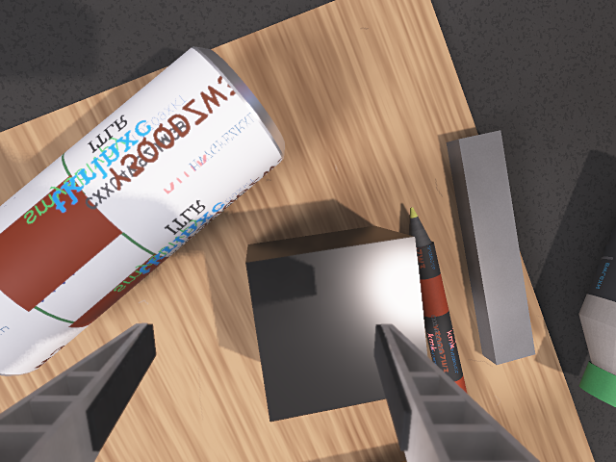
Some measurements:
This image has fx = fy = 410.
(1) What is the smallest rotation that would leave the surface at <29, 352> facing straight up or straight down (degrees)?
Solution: 52
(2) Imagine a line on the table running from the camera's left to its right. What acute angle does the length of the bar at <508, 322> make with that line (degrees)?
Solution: 78
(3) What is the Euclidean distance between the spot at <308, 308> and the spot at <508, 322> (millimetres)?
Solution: 112
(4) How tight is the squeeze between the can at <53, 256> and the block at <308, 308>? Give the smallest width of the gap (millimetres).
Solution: 19
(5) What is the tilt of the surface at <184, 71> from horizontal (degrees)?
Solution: 39
